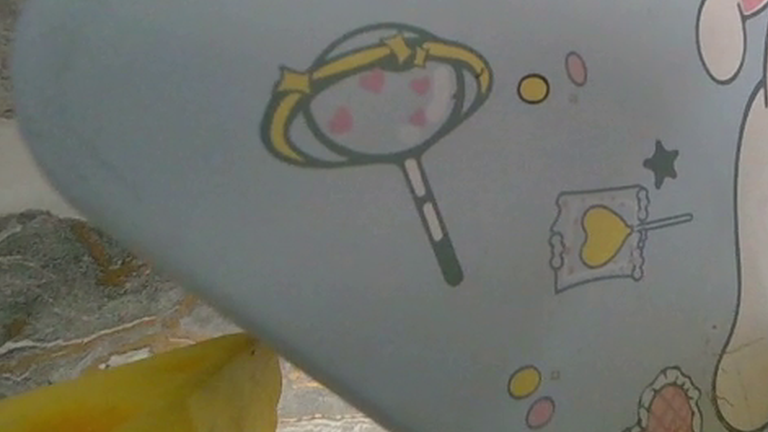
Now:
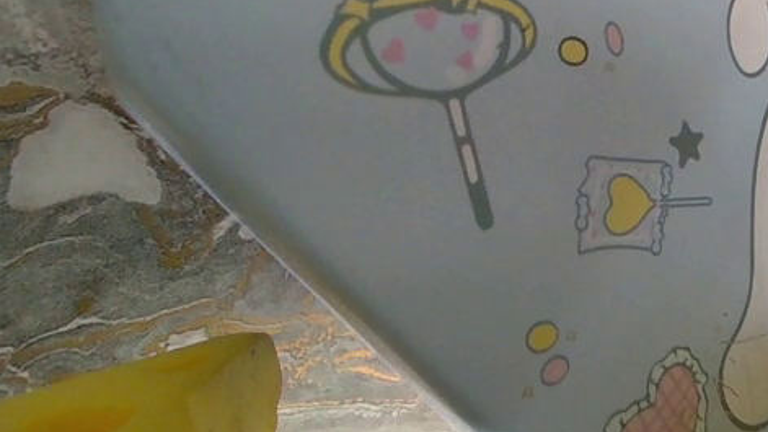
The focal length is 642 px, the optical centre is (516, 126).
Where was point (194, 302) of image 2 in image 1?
[137, 320]
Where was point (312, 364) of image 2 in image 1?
hidden
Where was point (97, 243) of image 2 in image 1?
[28, 263]
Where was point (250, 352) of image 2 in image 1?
on the gripper
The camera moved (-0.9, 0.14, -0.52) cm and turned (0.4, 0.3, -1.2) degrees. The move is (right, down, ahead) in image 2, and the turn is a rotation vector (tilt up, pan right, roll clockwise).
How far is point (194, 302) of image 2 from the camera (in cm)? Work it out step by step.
Match in image 1: (137, 320)
Lens distortion: small
Without the rotation = (137, 320) rotated by (-0.4, -0.3, 1.2) degrees = (128, 317)
Shift in x = 128 - 194 = -66 px
Pixels from centre = 128 - 516 = -388 px
Depth = (focal length * move right - pixels from centre * move ahead) / shift = (642 * (-0.9) - (-388) * (-0.52)) / (-66) = (-577.8 - 201.76) / (-66) = -779.56 / (-66) = 11.8 cm
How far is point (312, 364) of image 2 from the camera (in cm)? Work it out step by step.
Match in image 1: hidden, so can't triangulate
Estimated depth ~ 12.7 cm
